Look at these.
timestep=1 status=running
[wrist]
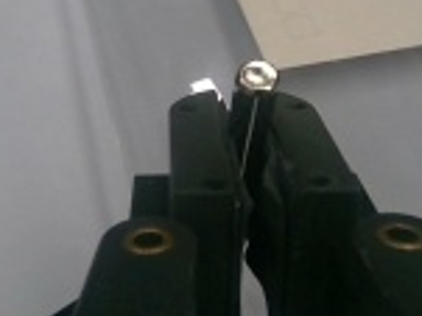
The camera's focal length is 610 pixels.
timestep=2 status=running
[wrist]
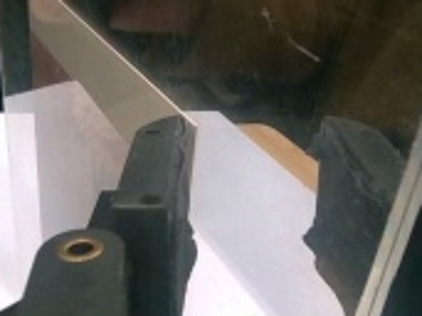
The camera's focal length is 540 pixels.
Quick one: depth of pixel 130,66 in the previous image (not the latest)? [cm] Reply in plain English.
The z-distance from the camera to pixel 130,66 in the previous image (not the latest) is 18 cm.
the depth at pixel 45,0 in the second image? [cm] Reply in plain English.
The photo places pixel 45,0 in the second image at a depth of 19 cm.
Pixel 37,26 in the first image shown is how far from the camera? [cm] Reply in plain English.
From where the picture was taken, pixel 37,26 in the first image shown is about 18 cm away.
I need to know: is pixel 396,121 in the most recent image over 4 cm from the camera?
yes
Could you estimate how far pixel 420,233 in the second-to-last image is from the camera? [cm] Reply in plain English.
The distance between the lens and pixel 420,233 in the second-to-last image is 7 cm.
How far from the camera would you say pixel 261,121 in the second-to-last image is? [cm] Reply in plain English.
Judging by eye, pixel 261,121 in the second-to-last image is 10 cm from the camera.
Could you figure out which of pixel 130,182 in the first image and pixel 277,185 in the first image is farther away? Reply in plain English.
Of pixel 130,182 in the first image and pixel 277,185 in the first image, the more remote from the camera is pixel 130,182 in the first image.
